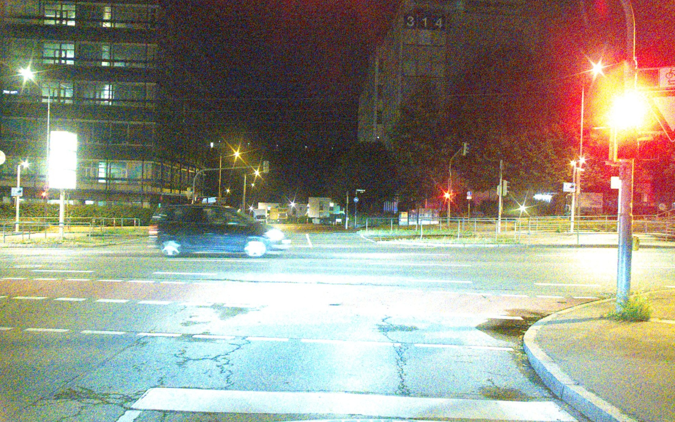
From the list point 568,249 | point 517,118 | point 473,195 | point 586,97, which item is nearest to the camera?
point 568,249

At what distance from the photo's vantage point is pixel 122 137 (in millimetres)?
59037

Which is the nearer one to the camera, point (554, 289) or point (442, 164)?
point (554, 289)

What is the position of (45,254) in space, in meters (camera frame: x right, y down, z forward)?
(-10.33, 1.45, 20.35)

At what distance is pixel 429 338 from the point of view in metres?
7.31

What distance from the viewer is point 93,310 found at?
338 inches

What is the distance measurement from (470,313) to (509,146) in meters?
46.0

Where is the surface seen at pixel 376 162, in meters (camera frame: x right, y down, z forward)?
(3.93, -4.67, 58.32)

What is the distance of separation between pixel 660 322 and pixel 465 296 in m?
3.45

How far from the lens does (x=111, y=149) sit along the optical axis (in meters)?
59.1

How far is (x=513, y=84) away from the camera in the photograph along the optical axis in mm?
54181

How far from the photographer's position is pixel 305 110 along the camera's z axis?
3106 centimetres

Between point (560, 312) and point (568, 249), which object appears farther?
point (568, 249)

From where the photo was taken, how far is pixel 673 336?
7.08m

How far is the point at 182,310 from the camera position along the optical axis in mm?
8739

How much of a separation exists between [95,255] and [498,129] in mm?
41975

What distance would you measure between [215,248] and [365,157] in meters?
41.8

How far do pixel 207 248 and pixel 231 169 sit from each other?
3488cm

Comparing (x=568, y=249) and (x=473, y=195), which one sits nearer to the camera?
(x=568, y=249)

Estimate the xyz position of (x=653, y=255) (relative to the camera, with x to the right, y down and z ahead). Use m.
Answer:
(10.72, 1.45, 19.34)

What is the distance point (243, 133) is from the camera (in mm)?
31252

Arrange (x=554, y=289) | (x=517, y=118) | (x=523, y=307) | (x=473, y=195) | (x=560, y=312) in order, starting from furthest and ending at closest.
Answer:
(x=473, y=195)
(x=517, y=118)
(x=554, y=289)
(x=523, y=307)
(x=560, y=312)

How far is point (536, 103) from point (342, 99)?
3013 centimetres
